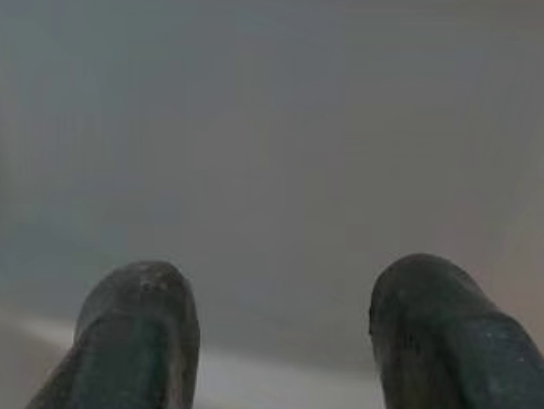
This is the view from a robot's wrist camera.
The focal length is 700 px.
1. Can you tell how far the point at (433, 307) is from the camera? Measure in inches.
The distance from the camera to the point at (433, 307) is 3.2 inches.
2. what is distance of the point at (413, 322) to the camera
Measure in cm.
Looking through the camera, the point at (413, 322) is about 8.4 centimetres away.
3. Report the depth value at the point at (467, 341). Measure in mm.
Seen from the camera, the point at (467, 341) lies at a depth of 71 millimetres.
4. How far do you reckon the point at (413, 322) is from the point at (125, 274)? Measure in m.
Measured point to point, the point at (413, 322) and the point at (125, 274) are 0.037 metres apart.
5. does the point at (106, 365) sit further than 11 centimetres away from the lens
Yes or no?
no
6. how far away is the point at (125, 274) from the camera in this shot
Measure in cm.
Measured from the camera, the point at (125, 274) is 9.0 centimetres away.
